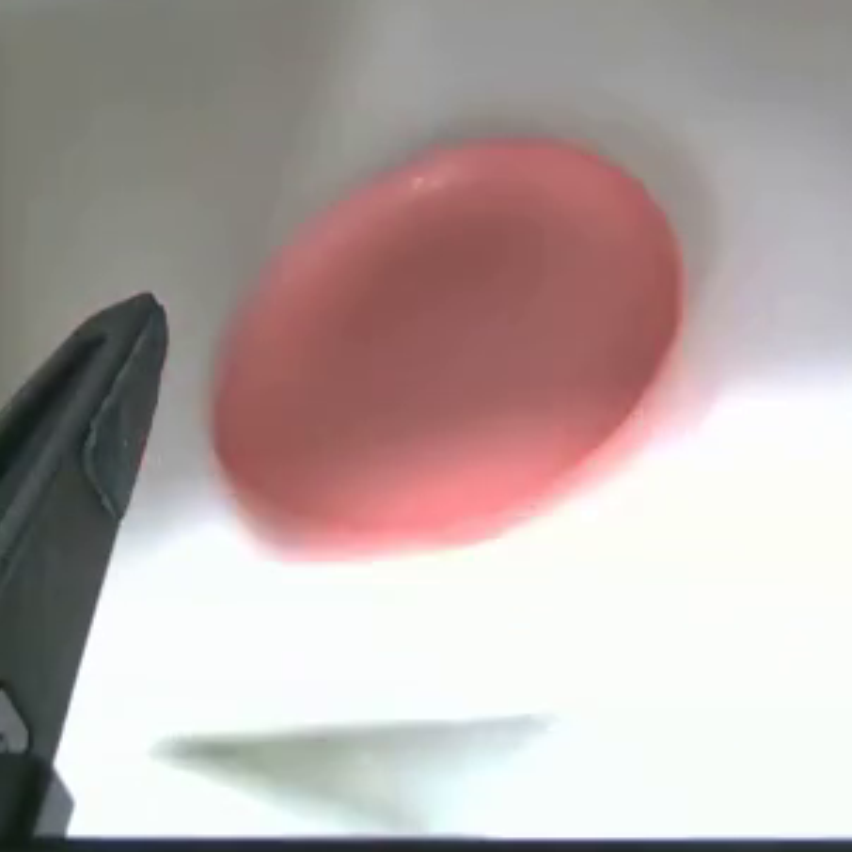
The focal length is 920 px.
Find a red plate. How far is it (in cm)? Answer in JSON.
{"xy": [452, 331], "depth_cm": 29.6}
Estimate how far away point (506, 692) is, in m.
0.249
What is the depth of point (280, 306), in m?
0.334
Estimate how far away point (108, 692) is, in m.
0.300
